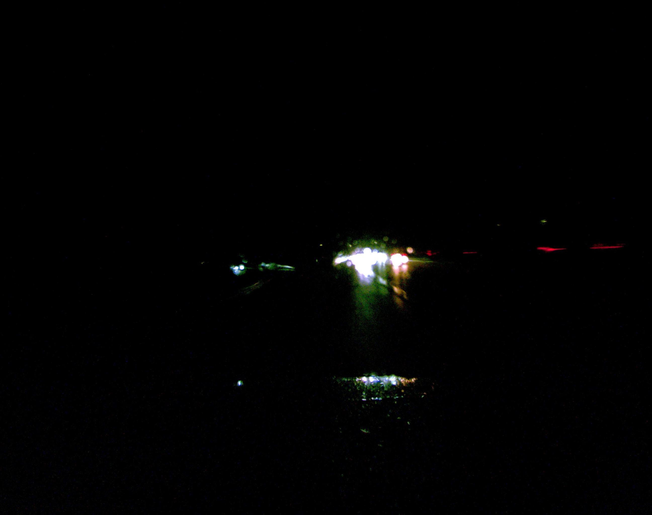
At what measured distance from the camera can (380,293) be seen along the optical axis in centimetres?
1008

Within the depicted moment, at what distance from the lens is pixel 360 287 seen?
12278 millimetres

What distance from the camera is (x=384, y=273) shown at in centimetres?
2015

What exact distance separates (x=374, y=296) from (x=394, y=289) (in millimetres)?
2158

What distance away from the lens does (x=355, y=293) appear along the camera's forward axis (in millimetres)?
10465

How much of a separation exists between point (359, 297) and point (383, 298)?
0.97 m

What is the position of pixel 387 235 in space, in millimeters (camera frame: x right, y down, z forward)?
(777, -311, 2948)

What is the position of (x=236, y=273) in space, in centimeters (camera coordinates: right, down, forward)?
(-1521, 228, 3823)

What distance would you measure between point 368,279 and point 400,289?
5.24 metres

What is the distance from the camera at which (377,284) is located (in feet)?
42.6

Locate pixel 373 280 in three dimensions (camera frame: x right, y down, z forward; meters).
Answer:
(3.00, 1.30, 14.99)

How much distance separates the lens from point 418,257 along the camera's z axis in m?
47.1

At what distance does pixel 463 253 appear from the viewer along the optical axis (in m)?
31.2

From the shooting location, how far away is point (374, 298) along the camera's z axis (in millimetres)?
8913

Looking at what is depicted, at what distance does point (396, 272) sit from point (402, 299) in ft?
40.9

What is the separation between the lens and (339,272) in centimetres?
2413

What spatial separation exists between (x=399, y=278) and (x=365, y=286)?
163 inches
